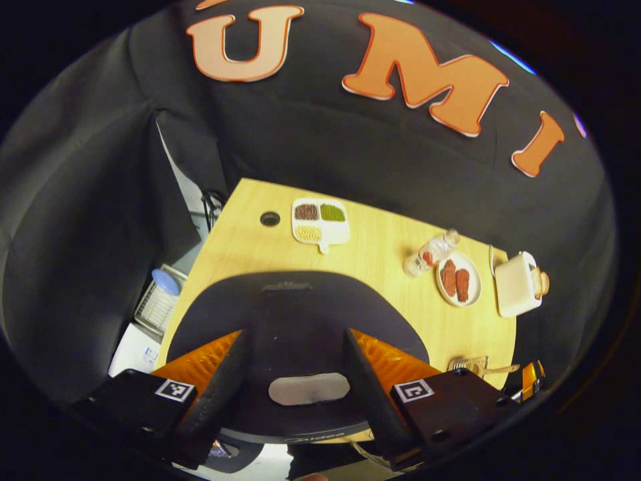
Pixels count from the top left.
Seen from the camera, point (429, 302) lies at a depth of 0.529 m.
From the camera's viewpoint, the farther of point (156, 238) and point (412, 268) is point (156, 238).
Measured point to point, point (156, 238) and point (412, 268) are 1.066 m apart.
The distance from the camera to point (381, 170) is 0.581 m.
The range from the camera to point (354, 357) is 0.114 m.
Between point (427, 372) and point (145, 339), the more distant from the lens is point (145, 339).
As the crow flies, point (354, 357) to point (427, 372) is 0.049 m.
